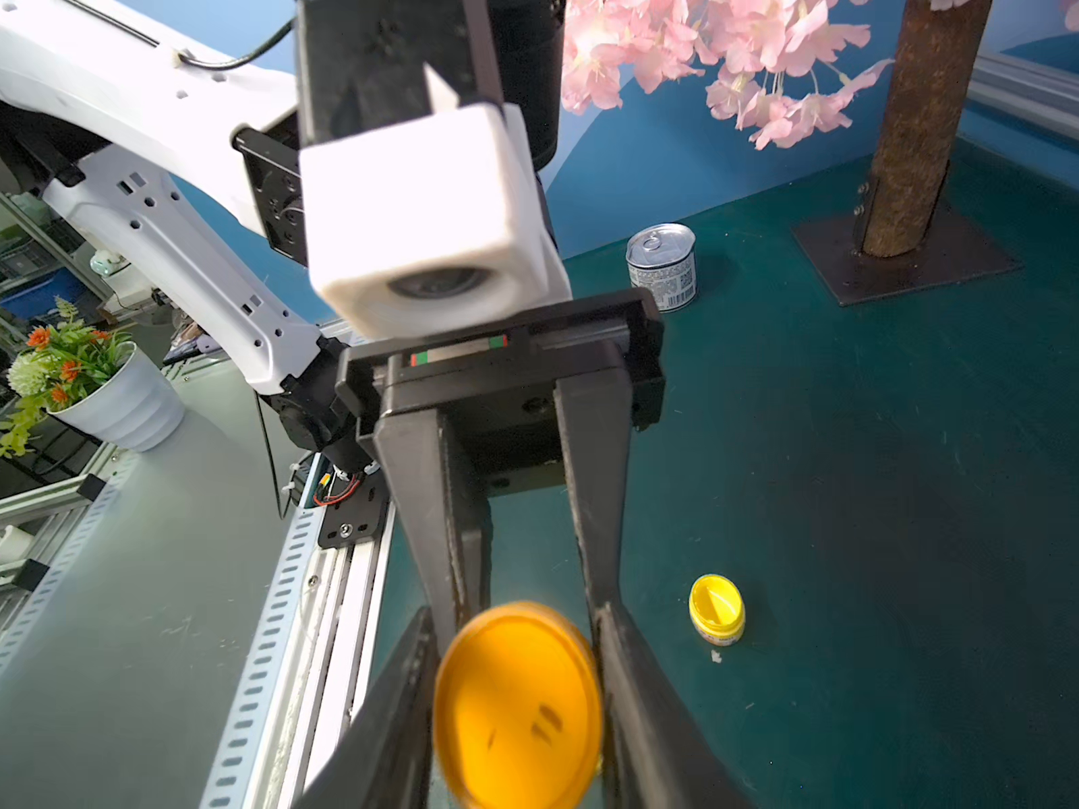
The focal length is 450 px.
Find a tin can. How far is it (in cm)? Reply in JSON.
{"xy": [659, 257], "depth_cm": 50.4}
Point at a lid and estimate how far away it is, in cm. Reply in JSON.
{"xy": [519, 703], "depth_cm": 7.7}
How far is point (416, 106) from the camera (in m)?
0.063
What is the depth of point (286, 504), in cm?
53.1
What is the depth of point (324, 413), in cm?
44.8
